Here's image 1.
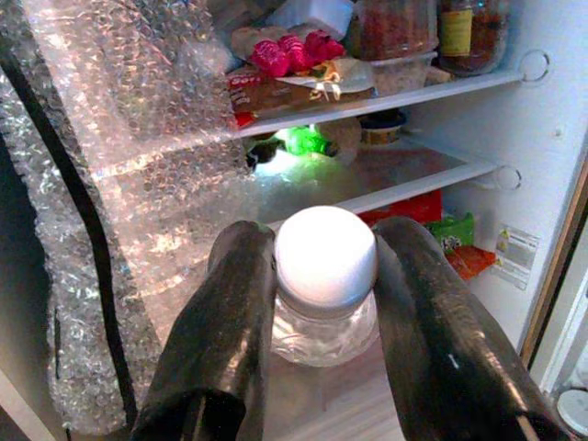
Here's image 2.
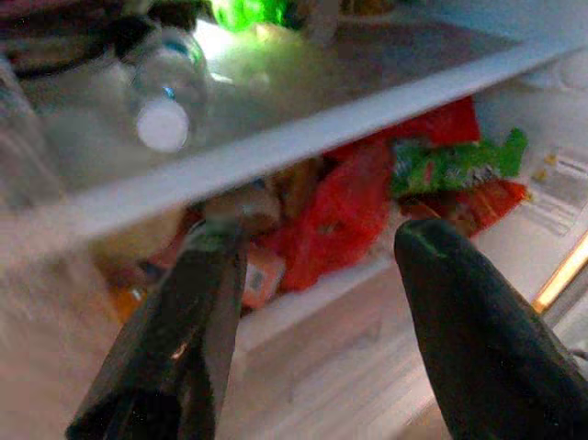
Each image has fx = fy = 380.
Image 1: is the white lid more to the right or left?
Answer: Right.
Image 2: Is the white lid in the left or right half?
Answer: Left.
